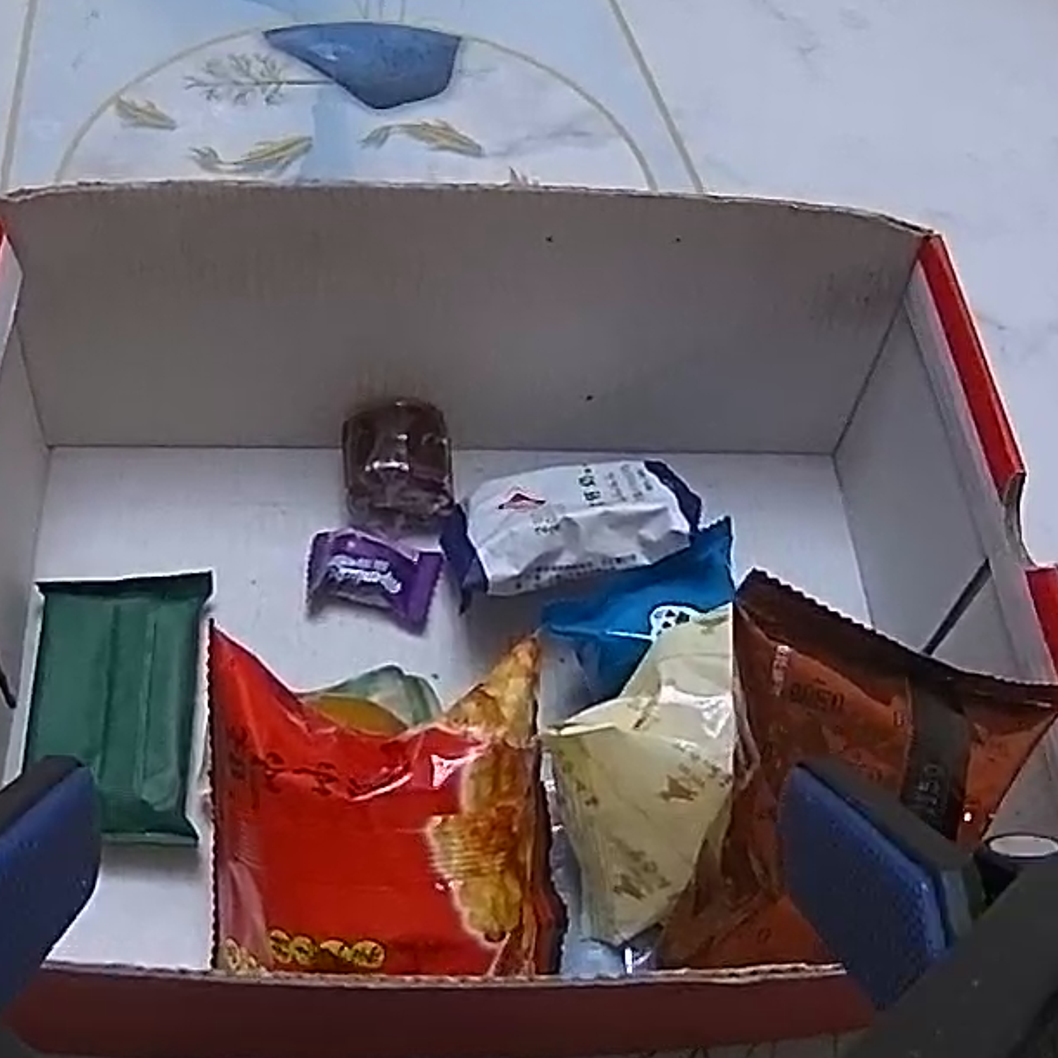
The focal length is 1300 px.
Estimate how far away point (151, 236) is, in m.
0.361
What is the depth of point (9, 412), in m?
0.364
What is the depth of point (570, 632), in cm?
35.8
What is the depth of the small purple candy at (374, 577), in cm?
39.9
